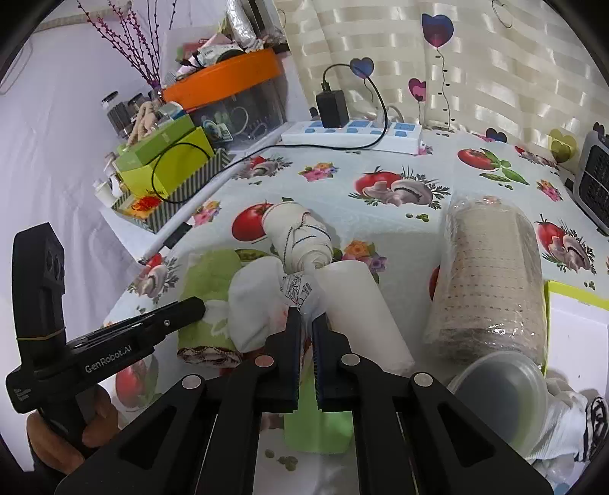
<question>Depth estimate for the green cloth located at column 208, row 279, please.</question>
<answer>Around 8.0 inches.</answer>
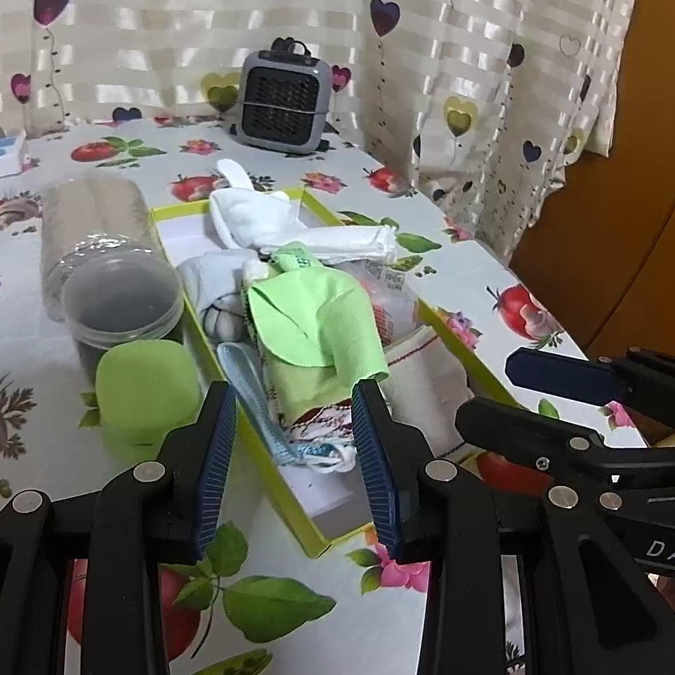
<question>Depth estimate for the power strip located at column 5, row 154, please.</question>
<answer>Around 15.7 inches.</answer>
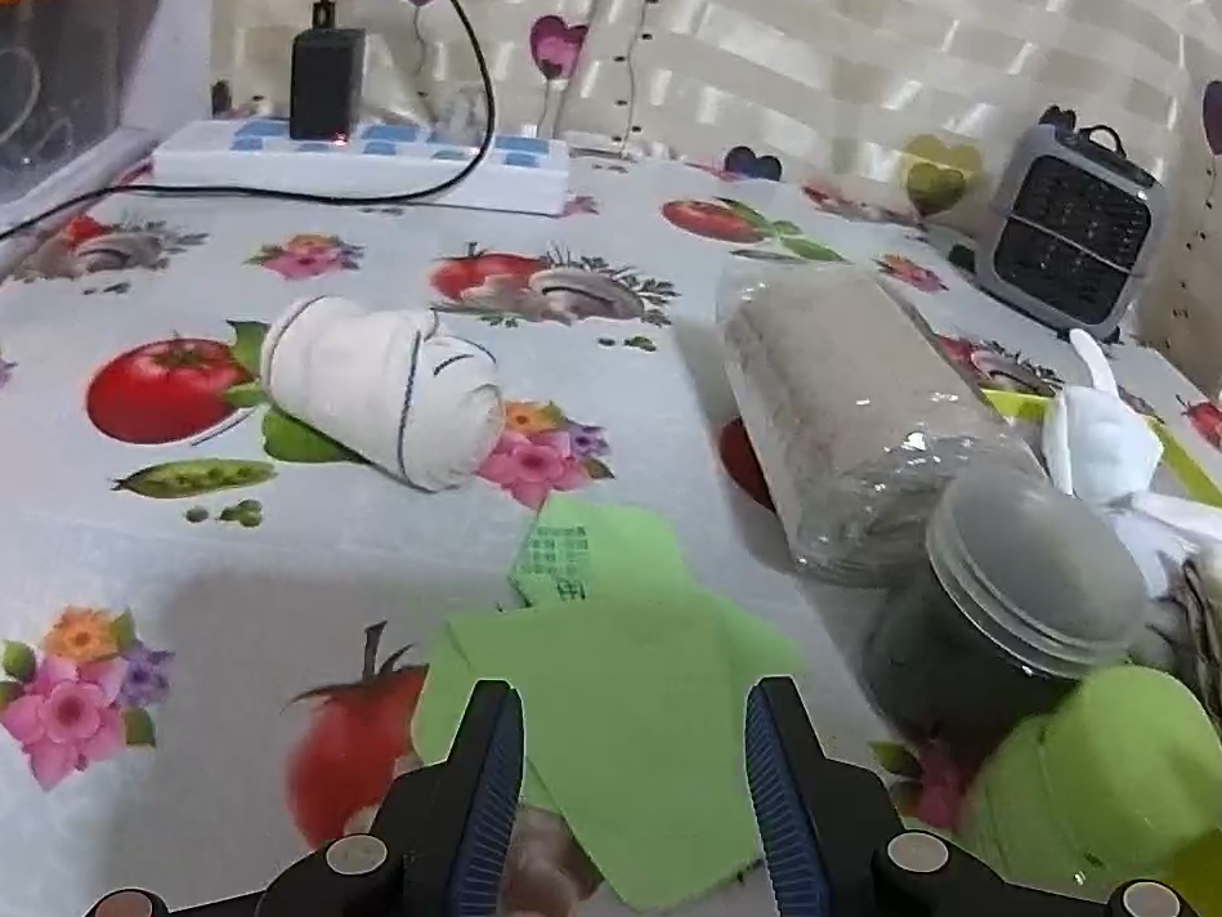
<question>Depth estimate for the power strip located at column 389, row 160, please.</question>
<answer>Around 16.0 inches.</answer>
